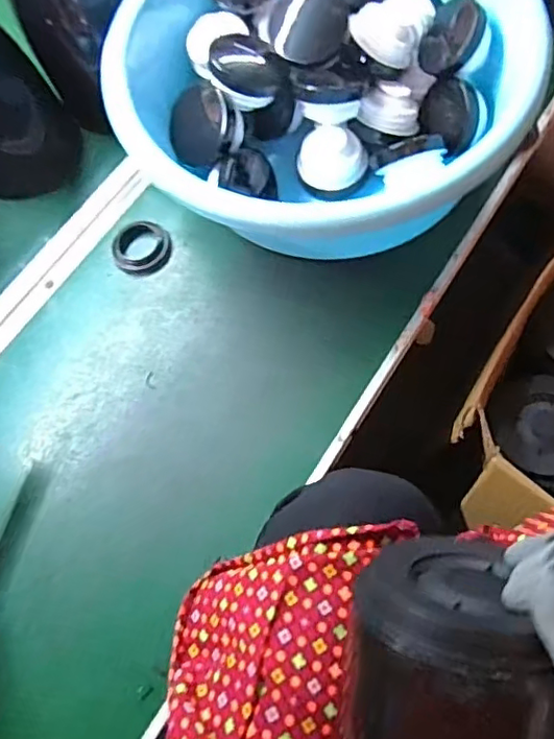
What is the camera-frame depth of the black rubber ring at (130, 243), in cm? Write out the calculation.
Edge pixels: (111, 248), (172, 248)
Physical size parallel to the image plane ≈ 6.1 cm
Size in the image = 172 - 111 = 61 px
Focal length ≈ 610 px
Depth = focal length × physical size / size in the image = 610 × 6.1 / 61 = 61.0 cm
